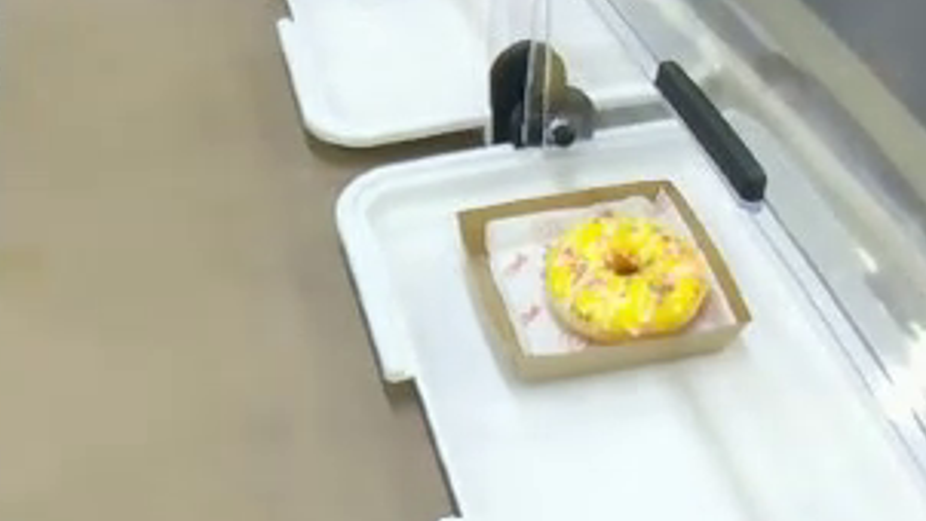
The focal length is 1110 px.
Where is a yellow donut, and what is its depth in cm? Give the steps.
Location: (627, 283)
Endpoints: (547, 280), (706, 280)
Span in the image = 706 − 547 = 159 px
Actual span ≈ 9.3 cm
Distance = focal length × actual span ÷ span in the image = 1110 × 9.3 ÷ 159 = 64.9 cm
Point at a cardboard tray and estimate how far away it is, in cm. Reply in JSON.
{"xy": [706, 338], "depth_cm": 60.1}
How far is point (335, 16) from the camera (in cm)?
89.6
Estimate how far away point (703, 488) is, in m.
0.553
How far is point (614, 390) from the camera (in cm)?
60.3
